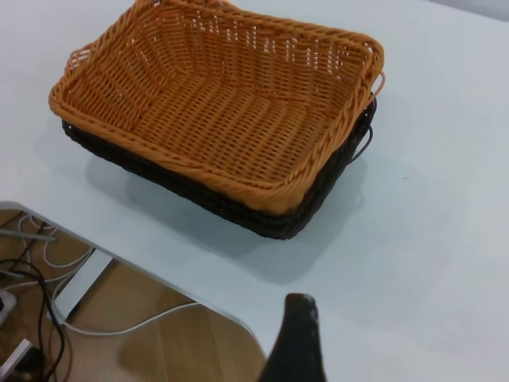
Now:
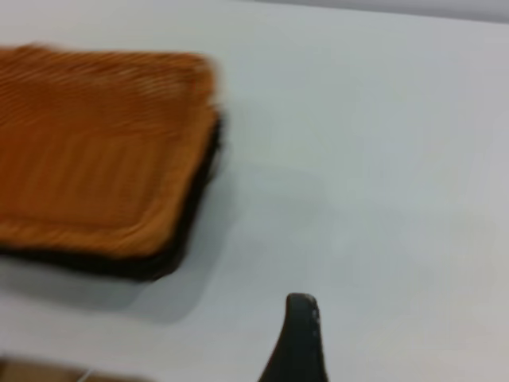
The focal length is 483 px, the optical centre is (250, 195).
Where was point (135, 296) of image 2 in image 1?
[249, 250]
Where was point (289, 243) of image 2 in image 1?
[409, 242]
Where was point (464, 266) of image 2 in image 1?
out of view
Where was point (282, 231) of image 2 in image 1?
[405, 228]
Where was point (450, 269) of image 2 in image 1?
out of view
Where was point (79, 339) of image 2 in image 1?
[193, 273]
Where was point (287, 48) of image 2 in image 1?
[453, 49]
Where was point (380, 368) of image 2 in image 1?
out of view
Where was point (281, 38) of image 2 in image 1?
[449, 38]
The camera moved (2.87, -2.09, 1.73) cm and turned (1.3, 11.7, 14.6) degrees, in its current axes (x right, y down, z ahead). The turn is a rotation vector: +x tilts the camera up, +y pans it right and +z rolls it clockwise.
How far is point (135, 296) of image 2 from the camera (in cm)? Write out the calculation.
Same point in image 1: (249, 250)
Lens distortion: small
Corrected for the turn = (249, 250) rotated by (-1.3, -11.7, -14.6) degrees = (166, 273)
Shift in x = 166 - 135 = 31 px
Pixels from centre = 166 - 250 = -84 px
Depth = (focal length * move right - pixels from centre * move ahead) / shift = (483 * 2.87 - (-84) * 1.73) / 31 = (1386.21 - (-145.32)) / 31 = 1531.53 / 31 = 49.4 cm
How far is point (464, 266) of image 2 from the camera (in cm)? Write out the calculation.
Same point in image 1: out of view, so can't triangulate
Depth ~ 51.0 cm
